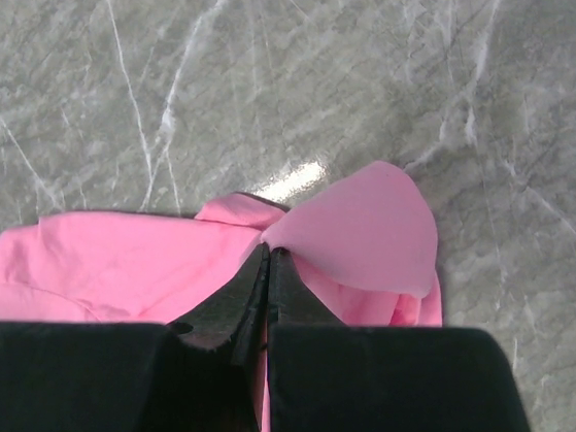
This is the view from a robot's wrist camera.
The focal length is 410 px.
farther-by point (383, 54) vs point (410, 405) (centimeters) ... 22.2
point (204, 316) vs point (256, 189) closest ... point (204, 316)
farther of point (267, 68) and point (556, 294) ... point (267, 68)
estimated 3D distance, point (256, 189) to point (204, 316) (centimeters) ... 21.6
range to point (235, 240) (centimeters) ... 29.3
